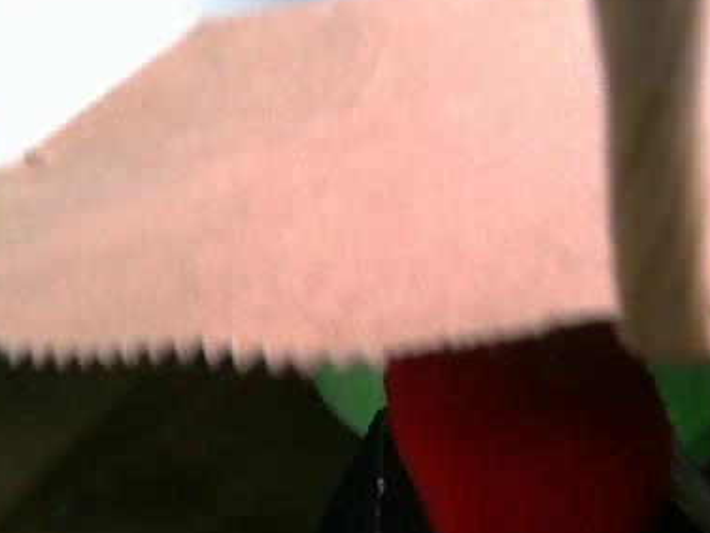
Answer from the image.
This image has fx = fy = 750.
1. Looking at this photo, what's the depth of the red chili-shaped plush toy @ [535, 486] (millimetres)? Answer in a sentence.
The red chili-shaped plush toy @ [535, 486] is at a depth of 58 mm.
2. Looking at this photo, what's the depth of the point at [427, 473] (millimetres)? Answer in a sentence.
The point at [427, 473] is at a depth of 63 mm.
3. Looking at this photo, what's the depth of the point at [654, 469] (millimetres)? Answer in a sentence.
The point at [654, 469] is at a depth of 60 mm.
4. Looking at this photo, what's the depth of the point at [661, 114] (millimetres)? Answer in a sentence.
The point at [661, 114] is at a depth of 86 mm.
5. Looking at this photo, what's the depth of the point at [595, 511] (millimetres)? Answer in a sentence.
The point at [595, 511] is at a depth of 57 mm.
6. Looking at this photo, what's the depth of the point at [659, 99] (millimetres)? Answer in a sentence.
The point at [659, 99] is at a depth of 85 mm.
